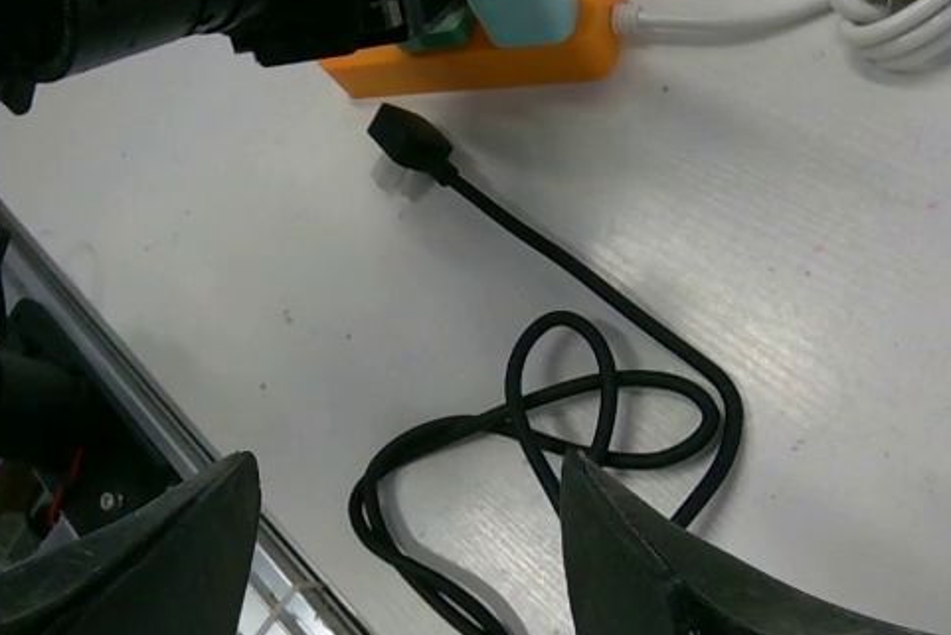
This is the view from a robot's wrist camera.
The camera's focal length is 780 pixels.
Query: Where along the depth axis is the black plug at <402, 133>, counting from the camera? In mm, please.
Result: Around 377 millimeters.
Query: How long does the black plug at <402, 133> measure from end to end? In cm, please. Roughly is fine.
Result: Around 4 centimeters.
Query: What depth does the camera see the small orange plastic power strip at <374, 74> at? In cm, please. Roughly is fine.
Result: Around 41 centimeters.
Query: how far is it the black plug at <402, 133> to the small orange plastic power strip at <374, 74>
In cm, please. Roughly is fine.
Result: Around 6 centimeters.
